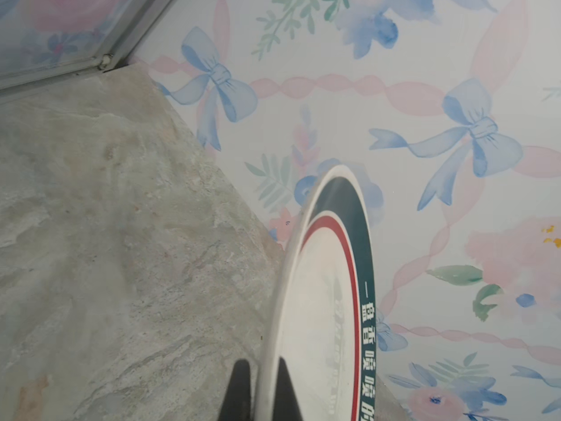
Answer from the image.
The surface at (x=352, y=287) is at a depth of seven inches.
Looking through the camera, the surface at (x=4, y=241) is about nine inches away.
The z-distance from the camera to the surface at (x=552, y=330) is twenty-three inches.
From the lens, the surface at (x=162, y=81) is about nineteen inches away.
